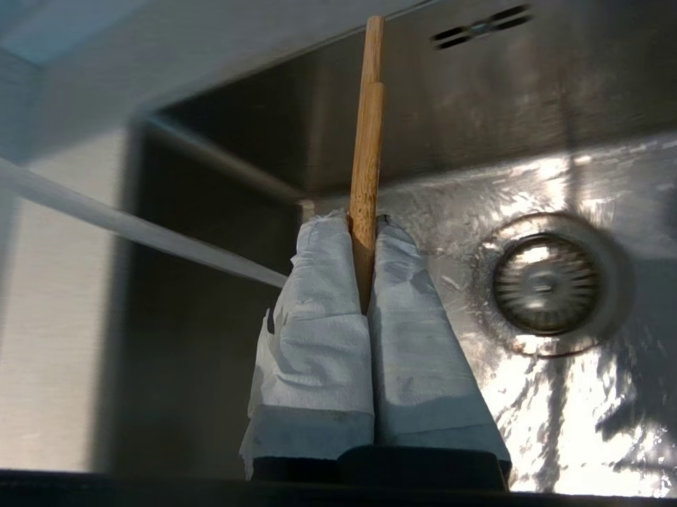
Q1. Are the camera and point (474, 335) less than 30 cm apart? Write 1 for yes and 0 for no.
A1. 0

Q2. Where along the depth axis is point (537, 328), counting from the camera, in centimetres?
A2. 38.1 cm.

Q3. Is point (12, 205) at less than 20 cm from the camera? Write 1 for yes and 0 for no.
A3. 0

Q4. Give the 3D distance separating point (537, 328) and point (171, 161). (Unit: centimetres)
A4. 33.1 cm.

